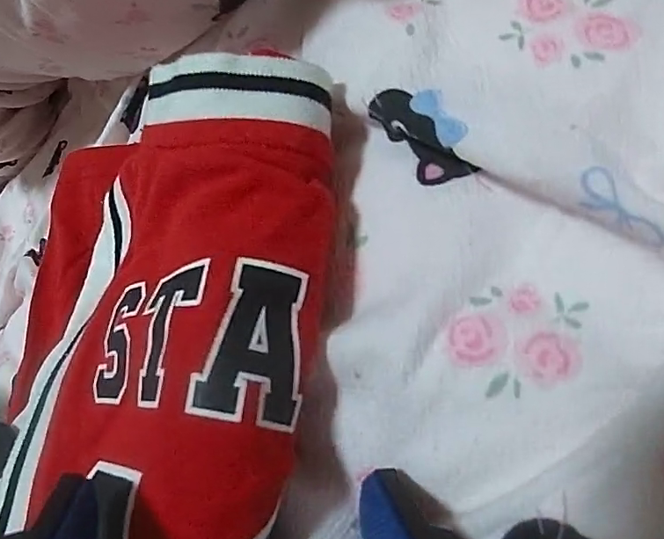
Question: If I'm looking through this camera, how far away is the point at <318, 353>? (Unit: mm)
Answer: 122mm.

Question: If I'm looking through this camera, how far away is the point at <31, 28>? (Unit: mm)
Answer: 186mm.

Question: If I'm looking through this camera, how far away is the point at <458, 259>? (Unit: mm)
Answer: 106mm.

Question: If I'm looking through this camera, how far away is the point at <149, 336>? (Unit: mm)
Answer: 118mm.

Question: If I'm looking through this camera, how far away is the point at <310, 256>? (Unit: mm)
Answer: 124mm.

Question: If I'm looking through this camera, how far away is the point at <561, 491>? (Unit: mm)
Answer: 80mm.

